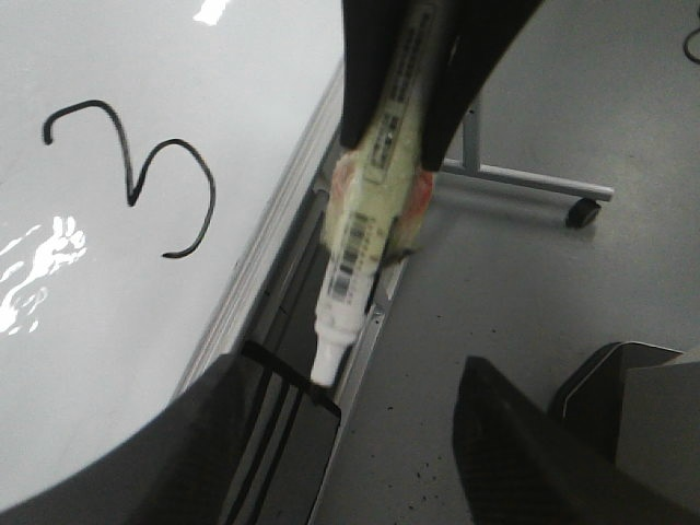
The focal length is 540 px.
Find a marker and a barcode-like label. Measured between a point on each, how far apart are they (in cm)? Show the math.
Marker: pixel (380, 191), depth ~ 13.8 cm
Barcode-like label: pixel (356, 234), depth ~ 14.1 cm
Gap in the image plane ~ 1.3 cm
Depth gap = 14.1 - 13.8 = 0.3 cm
Straight-line distance = sqrt(gap in the image plane**2 + depth gap**2) = sqrt(1.3**2 + 0.3**2) = 1.3 cm
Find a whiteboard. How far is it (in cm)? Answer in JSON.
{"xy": [105, 317], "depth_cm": 25.3}
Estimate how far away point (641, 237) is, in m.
1.094
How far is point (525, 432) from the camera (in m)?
0.084
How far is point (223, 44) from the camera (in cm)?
30.3
